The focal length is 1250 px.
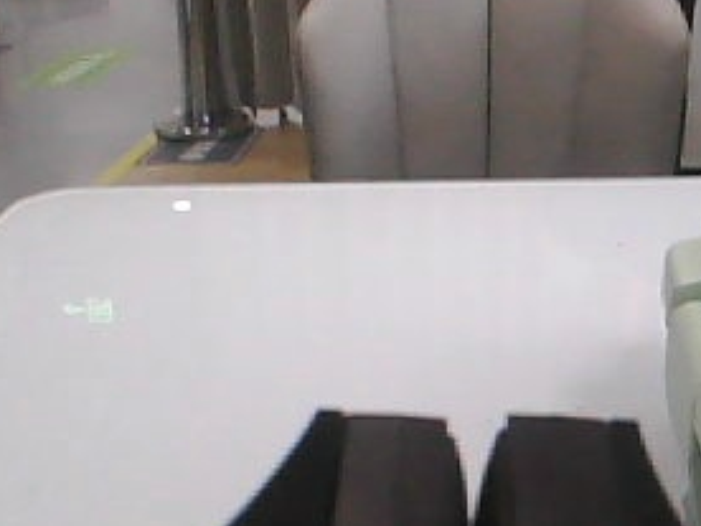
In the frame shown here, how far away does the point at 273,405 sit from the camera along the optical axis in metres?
0.608

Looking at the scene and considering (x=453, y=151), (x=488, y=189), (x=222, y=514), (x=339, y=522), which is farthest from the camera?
(x=453, y=151)

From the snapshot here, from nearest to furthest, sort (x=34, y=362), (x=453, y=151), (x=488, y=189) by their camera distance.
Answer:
(x=34, y=362) → (x=488, y=189) → (x=453, y=151)

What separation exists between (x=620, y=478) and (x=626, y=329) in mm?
575

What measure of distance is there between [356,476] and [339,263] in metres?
0.678

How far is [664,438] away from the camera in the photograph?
1.793 ft

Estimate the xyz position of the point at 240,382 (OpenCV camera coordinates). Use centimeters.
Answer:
(-5.4, 5.9, 63.4)

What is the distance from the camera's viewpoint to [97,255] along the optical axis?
81.5 cm

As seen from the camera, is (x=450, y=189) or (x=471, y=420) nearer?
(x=471, y=420)

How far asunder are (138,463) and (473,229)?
332 millimetres

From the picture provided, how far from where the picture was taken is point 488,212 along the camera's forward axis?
2.809ft

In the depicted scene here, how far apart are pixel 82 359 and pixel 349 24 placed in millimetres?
845

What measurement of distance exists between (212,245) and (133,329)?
136mm

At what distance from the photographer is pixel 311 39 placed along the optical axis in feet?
4.642

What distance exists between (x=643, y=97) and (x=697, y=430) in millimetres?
971

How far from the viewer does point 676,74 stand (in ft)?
4.338

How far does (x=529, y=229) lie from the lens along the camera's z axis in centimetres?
81.9

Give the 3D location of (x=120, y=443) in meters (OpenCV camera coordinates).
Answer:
(-0.103, 0.081, 0.582)

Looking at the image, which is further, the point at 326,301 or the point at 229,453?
the point at 326,301

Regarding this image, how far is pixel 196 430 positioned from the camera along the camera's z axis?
58.8cm

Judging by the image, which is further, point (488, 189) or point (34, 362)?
point (488, 189)

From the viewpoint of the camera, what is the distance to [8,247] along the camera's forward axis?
2.753 ft

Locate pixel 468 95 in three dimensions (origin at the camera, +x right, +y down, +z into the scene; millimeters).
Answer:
(139, -199, 1470)
